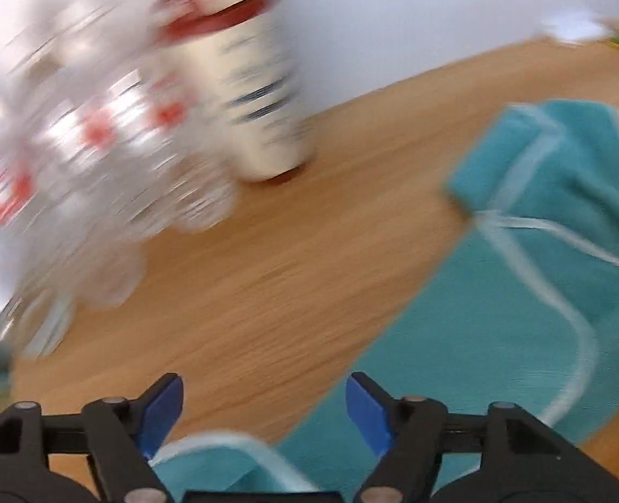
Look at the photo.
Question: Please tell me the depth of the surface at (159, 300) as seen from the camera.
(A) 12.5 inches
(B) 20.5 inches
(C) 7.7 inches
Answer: (A) 12.5 inches

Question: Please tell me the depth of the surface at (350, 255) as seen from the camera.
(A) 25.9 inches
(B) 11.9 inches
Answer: (B) 11.9 inches

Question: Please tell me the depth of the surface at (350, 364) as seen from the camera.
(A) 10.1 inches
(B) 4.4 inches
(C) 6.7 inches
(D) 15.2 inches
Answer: (A) 10.1 inches

